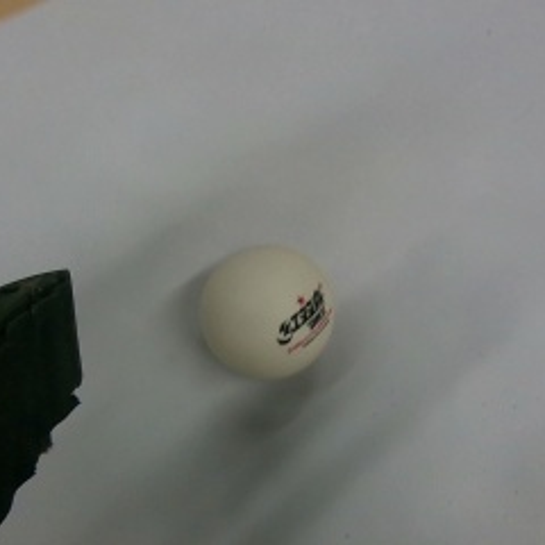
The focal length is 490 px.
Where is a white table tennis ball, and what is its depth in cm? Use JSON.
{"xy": [266, 319], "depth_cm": 13.0}
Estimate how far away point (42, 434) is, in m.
0.078
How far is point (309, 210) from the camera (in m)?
0.184
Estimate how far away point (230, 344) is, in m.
0.135
